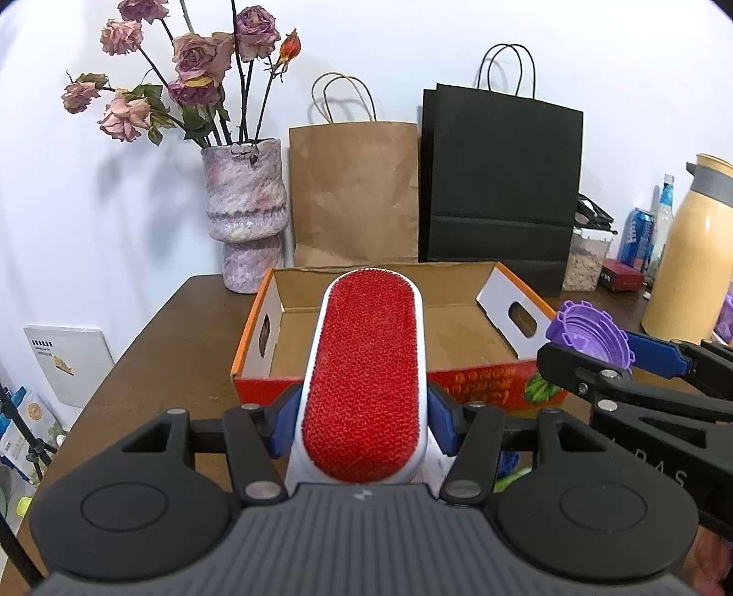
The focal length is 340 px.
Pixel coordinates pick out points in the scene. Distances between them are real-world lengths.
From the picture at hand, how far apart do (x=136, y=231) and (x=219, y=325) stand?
13.99 inches

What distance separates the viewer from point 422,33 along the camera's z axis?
0.436 metres

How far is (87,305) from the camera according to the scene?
66.4 cm

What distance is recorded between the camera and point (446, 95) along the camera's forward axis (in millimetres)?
408

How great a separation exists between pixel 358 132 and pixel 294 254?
0.742ft

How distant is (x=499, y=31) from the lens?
425 mm

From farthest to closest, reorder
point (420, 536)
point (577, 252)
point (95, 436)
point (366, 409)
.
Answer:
1. point (577, 252)
2. point (95, 436)
3. point (366, 409)
4. point (420, 536)

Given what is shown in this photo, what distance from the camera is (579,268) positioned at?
0.533 m

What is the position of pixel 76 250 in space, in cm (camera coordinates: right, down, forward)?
(-69.1, -13.3, 59.4)

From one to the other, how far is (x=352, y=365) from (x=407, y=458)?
0.046 m

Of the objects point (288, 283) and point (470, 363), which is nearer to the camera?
point (470, 363)

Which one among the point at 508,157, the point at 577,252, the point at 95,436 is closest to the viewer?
the point at 95,436

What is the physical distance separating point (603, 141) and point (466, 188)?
1.245 feet

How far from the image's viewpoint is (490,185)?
1.519ft

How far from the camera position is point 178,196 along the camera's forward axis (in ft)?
1.840

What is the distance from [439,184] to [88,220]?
73.4 cm

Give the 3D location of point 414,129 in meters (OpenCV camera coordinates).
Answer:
(0.077, -0.272, 0.475)

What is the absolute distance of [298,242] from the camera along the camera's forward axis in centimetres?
56.5

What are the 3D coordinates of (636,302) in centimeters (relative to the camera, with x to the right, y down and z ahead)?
(53.3, -0.6, 51.8)

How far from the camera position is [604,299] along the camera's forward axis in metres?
0.530

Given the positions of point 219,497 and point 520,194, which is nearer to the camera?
point 219,497

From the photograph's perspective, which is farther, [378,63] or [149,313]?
[149,313]

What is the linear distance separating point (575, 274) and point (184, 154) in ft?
2.462
